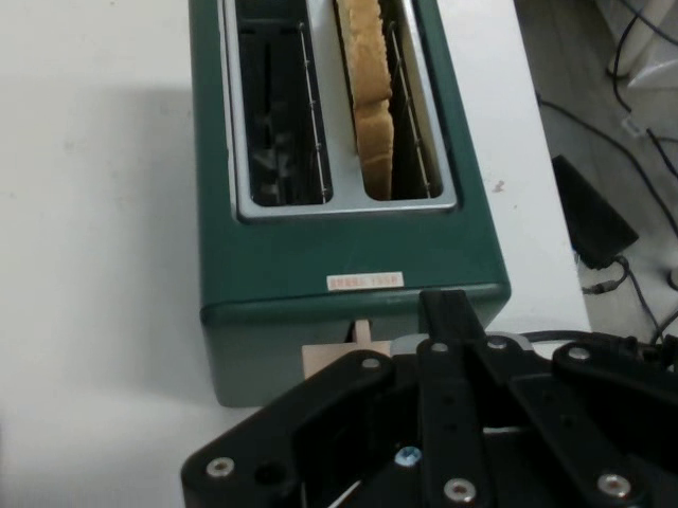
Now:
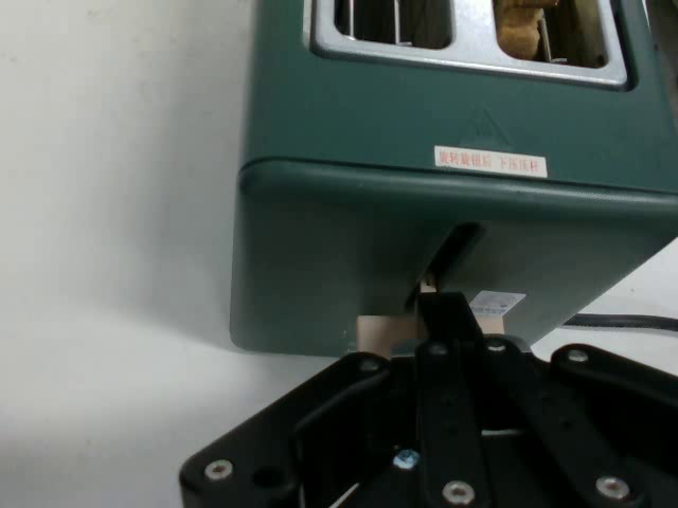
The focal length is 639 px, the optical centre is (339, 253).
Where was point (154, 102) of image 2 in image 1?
[131, 213]
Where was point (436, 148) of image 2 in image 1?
[328, 277]
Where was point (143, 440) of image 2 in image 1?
[160, 490]
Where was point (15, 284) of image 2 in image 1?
[43, 382]
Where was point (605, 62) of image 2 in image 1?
[441, 192]
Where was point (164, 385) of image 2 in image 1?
[171, 445]
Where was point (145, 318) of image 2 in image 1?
[149, 393]
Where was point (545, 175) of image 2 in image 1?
[402, 284]
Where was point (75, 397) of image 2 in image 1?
[104, 464]
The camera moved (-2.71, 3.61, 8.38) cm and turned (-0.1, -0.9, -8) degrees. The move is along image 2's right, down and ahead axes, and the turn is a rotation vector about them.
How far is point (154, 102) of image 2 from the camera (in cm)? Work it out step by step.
Match in image 1: (131, 213)
Lens distortion: small
With the camera's turn undone = (131, 213) rotated by (0.1, 0.9, 8) degrees = (150, 184)
Disparity in y = 184 − 102 = 82 px
Pixels from centre = 184 − 253 = -69 px
Depth = (focal length × move down − pixels from centre × move ahead) / disparity = (639 × 3.61 − (-69) × 8.38) / 82 = (2306.79 − (-578.22)) / 82 = 2885.01 / 82 = 35.2 cm
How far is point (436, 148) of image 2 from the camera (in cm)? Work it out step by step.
Match in image 1: (328, 277)
Lens distortion: small
With the camera's turn undone = (328, 277) rotated by (0.1, 0.9, 8) degrees = (335, 275)
Disparity in y = 275 − 148 = 127 px
Pixels from centre = 275 − 253 = 22 px
Depth = (focal length × move down − pixels from centre × move ahead) / disparity = (639 × 3.61 − 22 × 8.38) / 127 = (2306.79 − 184.36) / 127 = 2122.43 / 127 = 16.7 cm
